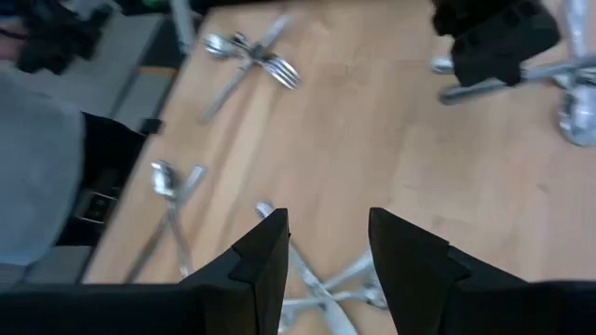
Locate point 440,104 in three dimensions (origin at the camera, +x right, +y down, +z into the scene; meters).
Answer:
(0.164, -0.075, 0.348)

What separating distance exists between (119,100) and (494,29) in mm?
2245

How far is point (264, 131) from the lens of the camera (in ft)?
1.419

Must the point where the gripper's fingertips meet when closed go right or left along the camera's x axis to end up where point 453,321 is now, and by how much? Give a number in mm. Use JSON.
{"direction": "right", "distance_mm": 19}

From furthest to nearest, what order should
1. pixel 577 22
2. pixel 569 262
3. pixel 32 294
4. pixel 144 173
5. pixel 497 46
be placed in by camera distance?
pixel 144 173 > pixel 577 22 > pixel 569 262 > pixel 497 46 > pixel 32 294

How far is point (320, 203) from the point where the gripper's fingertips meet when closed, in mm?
251

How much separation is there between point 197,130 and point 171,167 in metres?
0.071

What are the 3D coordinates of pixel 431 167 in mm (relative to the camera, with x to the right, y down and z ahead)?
(144, -3, 326)

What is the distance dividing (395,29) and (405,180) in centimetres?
22.0

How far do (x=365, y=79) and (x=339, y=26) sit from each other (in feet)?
0.373

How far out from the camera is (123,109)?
1.933m

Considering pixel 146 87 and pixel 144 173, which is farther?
pixel 146 87

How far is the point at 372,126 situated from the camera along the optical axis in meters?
0.372

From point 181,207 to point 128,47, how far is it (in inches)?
89.32

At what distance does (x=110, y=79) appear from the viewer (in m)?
2.103

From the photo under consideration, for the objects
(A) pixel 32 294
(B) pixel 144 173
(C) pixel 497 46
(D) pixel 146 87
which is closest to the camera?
(A) pixel 32 294

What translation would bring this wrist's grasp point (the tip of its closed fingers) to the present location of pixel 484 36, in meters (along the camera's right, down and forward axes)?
(0.109, -0.104, 0.083)

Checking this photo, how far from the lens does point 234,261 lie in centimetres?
6.6

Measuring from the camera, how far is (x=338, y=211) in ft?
1.139

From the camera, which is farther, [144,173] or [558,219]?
[144,173]

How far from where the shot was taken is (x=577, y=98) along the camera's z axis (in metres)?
0.295

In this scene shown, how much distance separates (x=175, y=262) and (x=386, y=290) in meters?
0.382

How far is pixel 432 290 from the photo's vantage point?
64mm

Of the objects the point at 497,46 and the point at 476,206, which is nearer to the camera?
the point at 497,46

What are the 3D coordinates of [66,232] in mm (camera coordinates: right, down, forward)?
(-363, 98, 465)

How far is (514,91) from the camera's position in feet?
1.055

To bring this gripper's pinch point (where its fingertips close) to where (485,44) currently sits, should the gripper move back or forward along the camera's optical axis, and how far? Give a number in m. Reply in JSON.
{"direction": "forward", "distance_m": 0.079}
